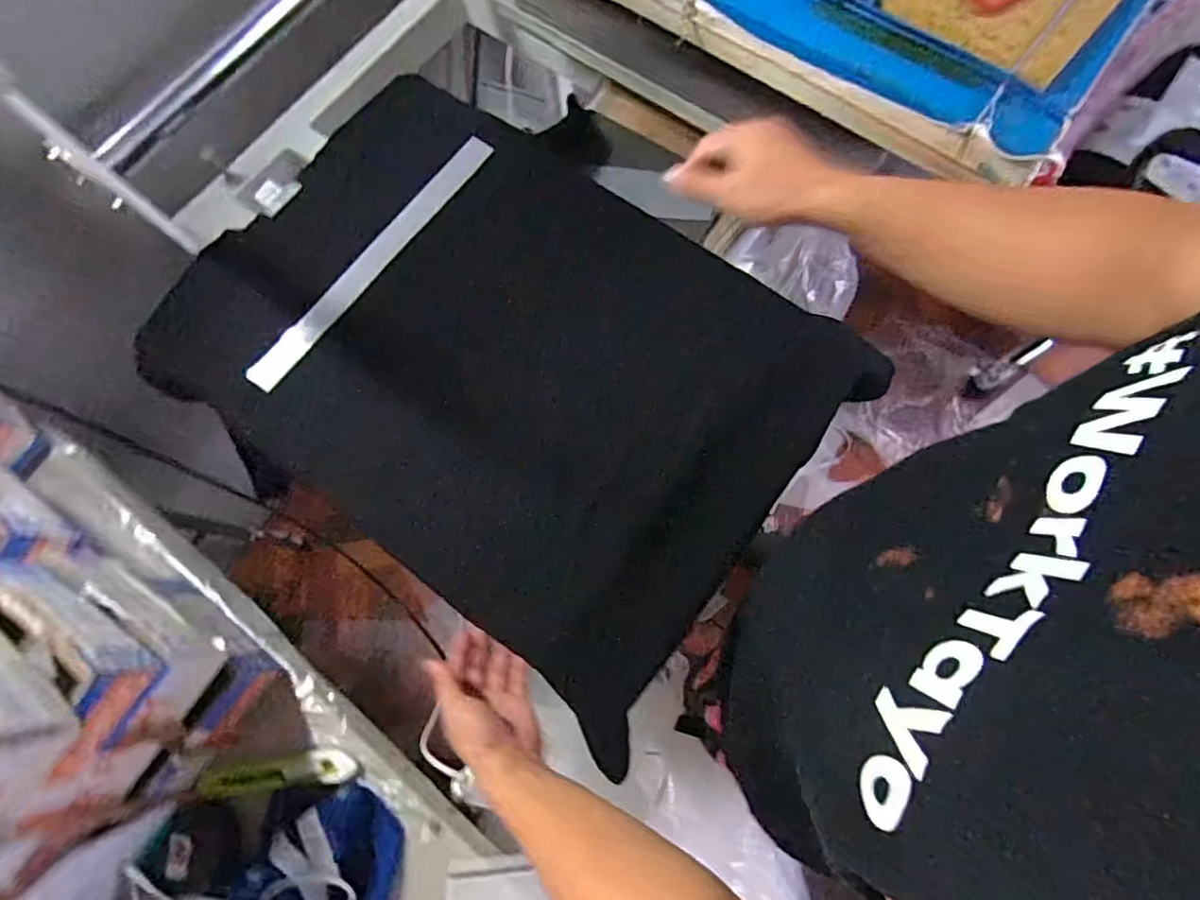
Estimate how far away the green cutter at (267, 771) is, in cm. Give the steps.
Opposite edges: (193, 786), (361, 769)
Real size across the line of sight ≈ 16.6 cm
Apparent size = √((361 - 193)² + (786 - 769)²) = 169 px
Focal length ≈ 580 px
Depth = focal length · real size / apparent size = 580 · 16.6 / 169 = 57.0 cm
